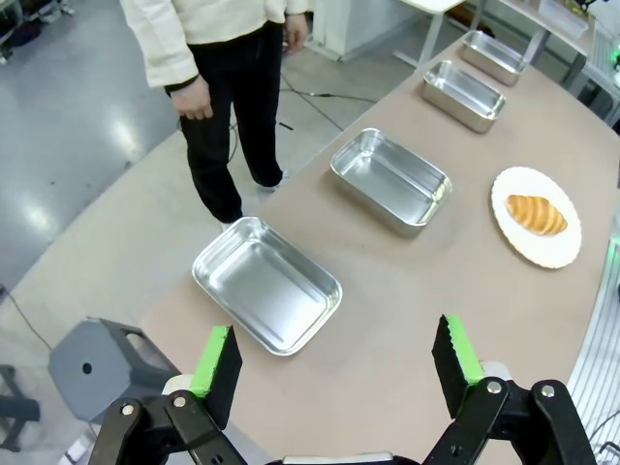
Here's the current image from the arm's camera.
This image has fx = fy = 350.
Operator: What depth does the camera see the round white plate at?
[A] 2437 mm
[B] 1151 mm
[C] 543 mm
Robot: [C] 543 mm
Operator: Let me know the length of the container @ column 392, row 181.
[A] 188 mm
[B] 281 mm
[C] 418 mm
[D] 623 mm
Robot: [A] 188 mm
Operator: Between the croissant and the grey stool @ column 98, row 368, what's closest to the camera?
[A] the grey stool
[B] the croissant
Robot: [B] the croissant
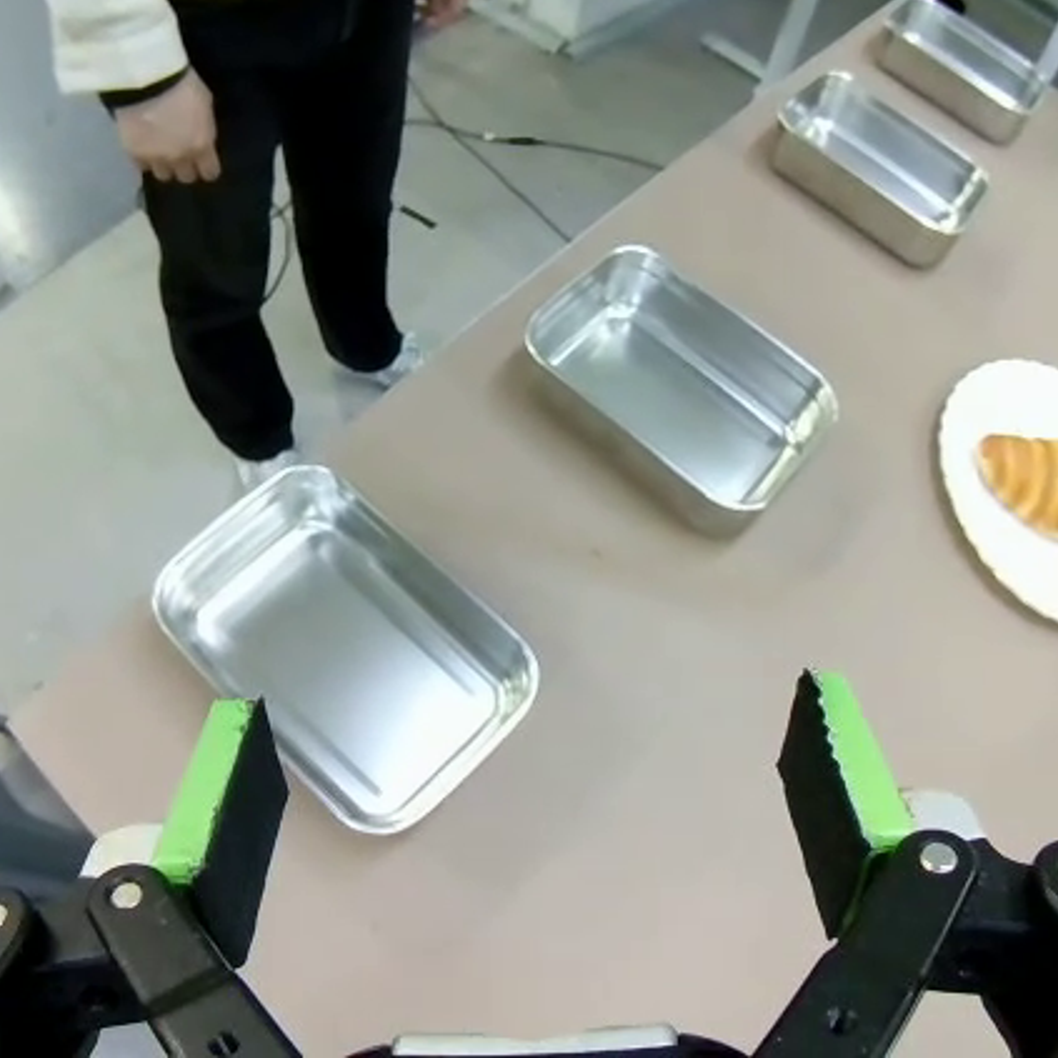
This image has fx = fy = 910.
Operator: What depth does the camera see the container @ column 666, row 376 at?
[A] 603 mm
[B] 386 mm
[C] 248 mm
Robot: [A] 603 mm
